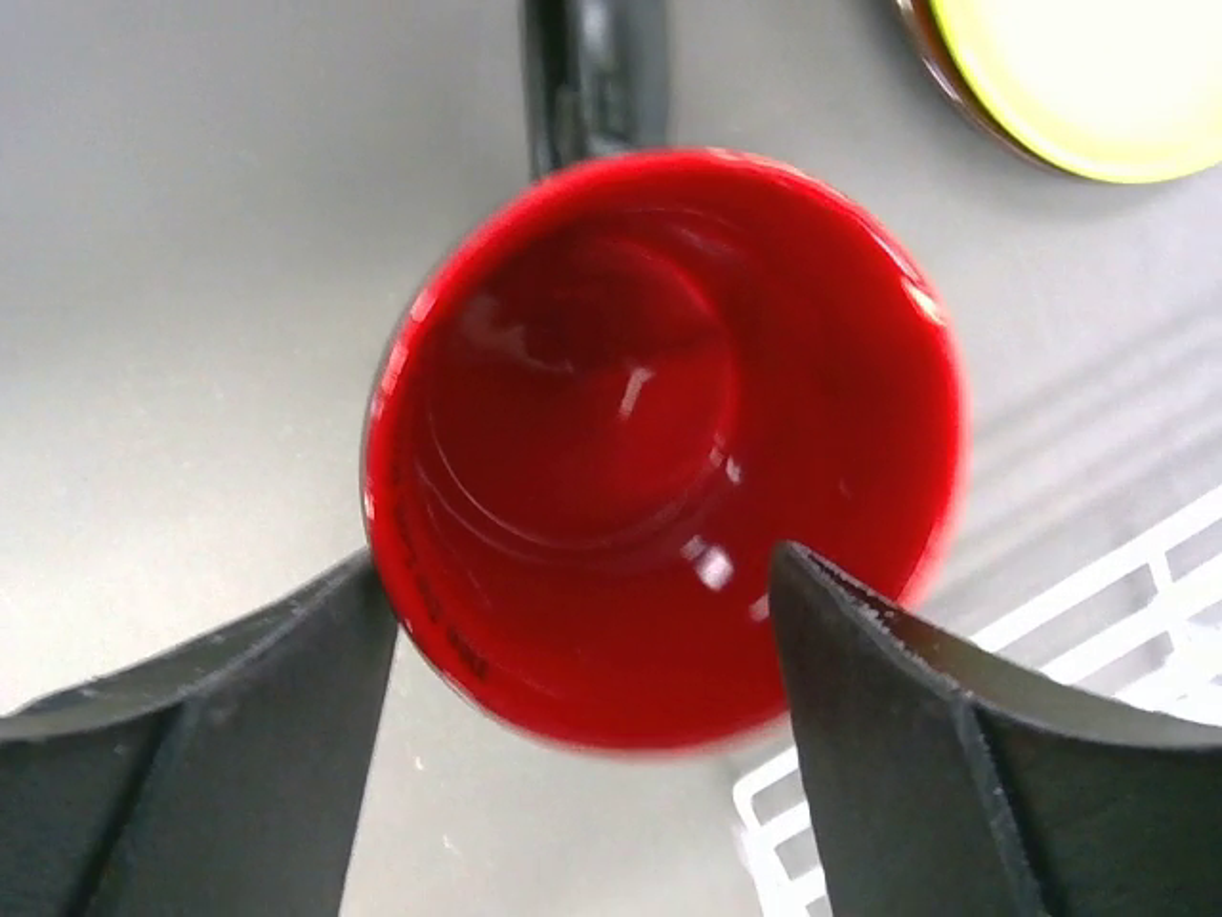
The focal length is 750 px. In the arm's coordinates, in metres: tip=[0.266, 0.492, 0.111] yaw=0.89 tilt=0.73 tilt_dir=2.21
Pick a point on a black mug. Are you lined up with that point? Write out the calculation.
Black mug: pixel (659, 442)
Going straight down, the gripper lands at: (551, 505)
Error right in the picture ≈ 0.030 m
Error up in the picture ≈ 0.017 m
Picture right, in the arm's axes = (cos(yaw), sin(yaw)) = (cos(0.89), sin(0.89)) = (0.629, 0.777)
Picture up, in the arm's axes = (-sin(yaw), cos(yaw)) = (-0.777, 0.629)
Move = error right * picture right + error up * picture up = 0.030 * (0.629, 0.777) + 0.017 * (-0.777, 0.629) = (0.006, 0.034) m
Target = tip + move = (0.266, 0.492) + (0.006, 0.034) = (0.272, 0.526) m
Distance to move = sqrt(0.006^2 + 0.034^2) = 0.035 m
Lined up (within 0.02 m)? 0.035 >= 0.02, so no
